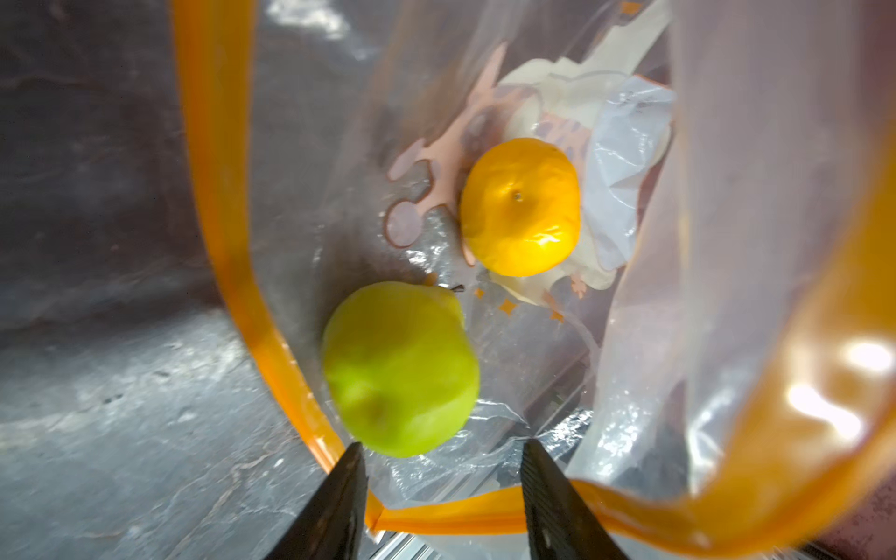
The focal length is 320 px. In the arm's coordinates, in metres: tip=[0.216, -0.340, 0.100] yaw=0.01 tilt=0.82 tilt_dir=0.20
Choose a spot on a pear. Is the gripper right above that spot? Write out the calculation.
Pear: at (400, 368)
Going straight down, the gripper lands at: (352, 378)
Gap right in the image ~ 0.014 m
Gap up in the image ~ 0.004 m
Image right, in the arm's axes = (cos(yaw), sin(yaw)) = (cos(0.01), sin(0.01)) = (1.000, 0.010)
Image up, in the arm's axes = (-sin(yaw), cos(yaw)) = (-0.010, 1.000)
Move = gap right * image right + gap up * image up = 0.014 * (1.000, 0.010) + 0.004 * (-0.010, 1.000) = (0.014, 0.004) m
Target = tip + move = (0.216, -0.340) + (0.014, 0.004) = (0.230, -0.336) m
Length of the move = sqrt(0.014**2 + 0.004**2) = 0.015 m
Lined up (within 0.02 m)? 0.015 < 0.02, so yes
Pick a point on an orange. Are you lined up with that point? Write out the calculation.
Orange: at (521, 205)
Going straight down, the gripper lands at: (352, 378)
Gap right in the image ~ 0.106 m
Gap up in the image ~ 0.057 m
Image right, in the arm's axes = (cos(yaw), sin(yaw)) = (cos(0.01), sin(0.01)) = (1.000, 0.010)
Image up, in the arm's axes = (-sin(yaw), cos(yaw)) = (-0.010, 1.000)
Move = gap right * image right + gap up * image up = 0.106 * (1.000, 0.010) + 0.057 * (-0.010, 1.000) = (0.105, 0.058) m
Target = tip + move = (0.216, -0.340) + (0.105, 0.058) = (0.321, -0.282) m
Length of the move = sqrt(0.105**2 + 0.058**2) = 0.120 m
Lined up (within 0.02 m)? 0.120 >= 0.02, so no
